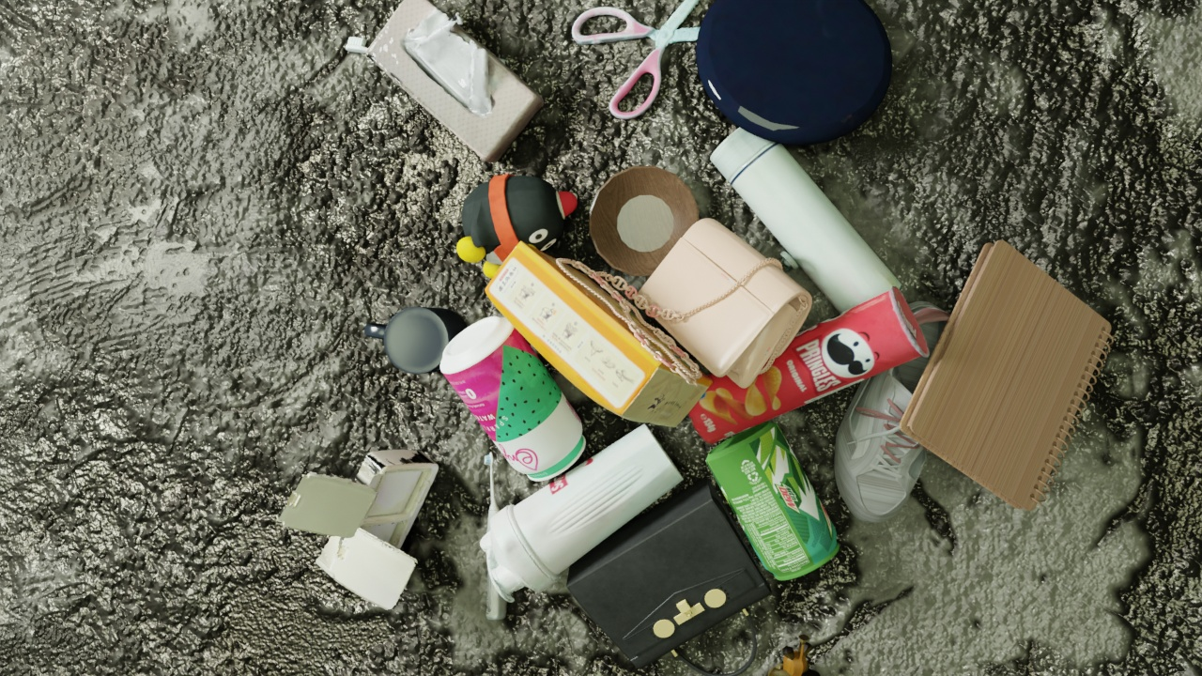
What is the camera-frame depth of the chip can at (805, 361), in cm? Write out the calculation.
Opposite edges: (689, 412), (916, 318)
Actual size across the view ~ 24.2 cm
Size in the image = sqrt((916 - 689)**2 + (412 - 318)**2) = 246 px
Focal length ~ 860 px
Distance from the camera = focal length * actual size / size in the image = 860 * 24.2 / 246 = 84.6 cm
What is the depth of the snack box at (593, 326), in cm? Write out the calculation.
Opposite edges: (502, 264), (683, 419)
Actual size across the view ~ 23.4 cm
Size in the image = sqrt((683 - 502)**2 + (419 - 264)**2) = 238 px
Distance from the camera = focal length * actual size / size in the image = 860 * 23.4 / 238 = 84.6 cm
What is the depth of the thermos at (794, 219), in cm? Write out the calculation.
Opposite edges: (730, 133), (871, 298)
Actual size across the view ~ 22.2 cm
Size in the image = sqrt((871 - 730)**2 + (298 - 133)**2) = 217 px
Distance from the camera = focal length * actual size / size in the image = 860 * 22.2 / 217 = 88.0 cm
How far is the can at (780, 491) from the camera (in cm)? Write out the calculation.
Opposite edges: (737, 434), (813, 571)
Actual size across the view ~ 16.0 cm
Size in the image = sqrt((813 - 737)**2 + (571 - 434)**2) = 157 px
Distance from the camera = focal length * actual size / size in the image = 860 * 16.0 / 157 = 87.6 cm
